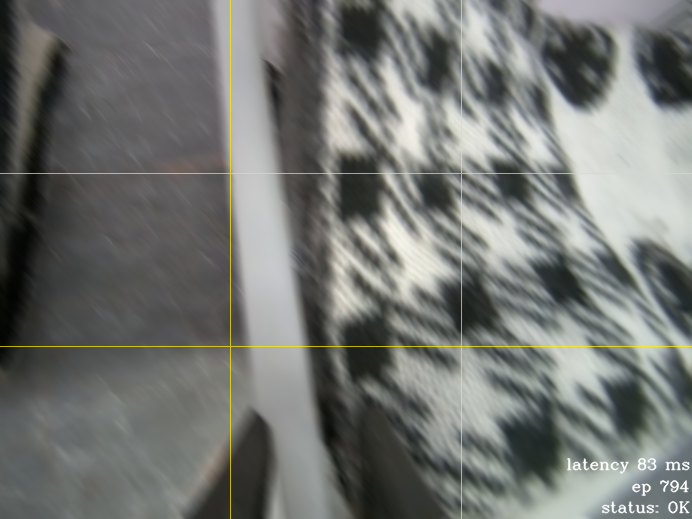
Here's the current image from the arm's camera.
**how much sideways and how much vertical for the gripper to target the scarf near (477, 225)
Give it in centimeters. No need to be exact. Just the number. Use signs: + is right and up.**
(+7, +4)

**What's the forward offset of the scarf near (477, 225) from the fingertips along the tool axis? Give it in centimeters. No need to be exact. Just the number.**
5

